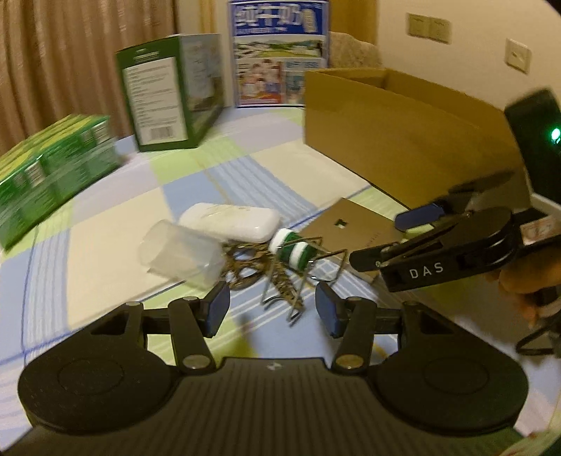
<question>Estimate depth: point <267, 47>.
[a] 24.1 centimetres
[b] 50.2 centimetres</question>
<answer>[b] 50.2 centimetres</answer>
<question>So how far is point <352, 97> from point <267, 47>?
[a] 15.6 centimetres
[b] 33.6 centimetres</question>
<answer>[b] 33.6 centimetres</answer>
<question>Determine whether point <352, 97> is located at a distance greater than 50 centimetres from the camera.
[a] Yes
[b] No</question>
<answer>[b] No</answer>
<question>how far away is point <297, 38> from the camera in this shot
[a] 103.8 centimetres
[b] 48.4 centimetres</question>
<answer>[b] 48.4 centimetres</answer>
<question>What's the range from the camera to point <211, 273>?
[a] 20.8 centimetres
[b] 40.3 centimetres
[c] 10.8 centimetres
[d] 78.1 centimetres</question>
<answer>[a] 20.8 centimetres</answer>
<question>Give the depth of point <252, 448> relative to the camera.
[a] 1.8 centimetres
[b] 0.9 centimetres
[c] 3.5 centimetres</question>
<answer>[c] 3.5 centimetres</answer>
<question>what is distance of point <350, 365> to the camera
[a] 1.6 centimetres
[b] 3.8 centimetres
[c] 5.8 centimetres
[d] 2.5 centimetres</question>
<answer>[c] 5.8 centimetres</answer>
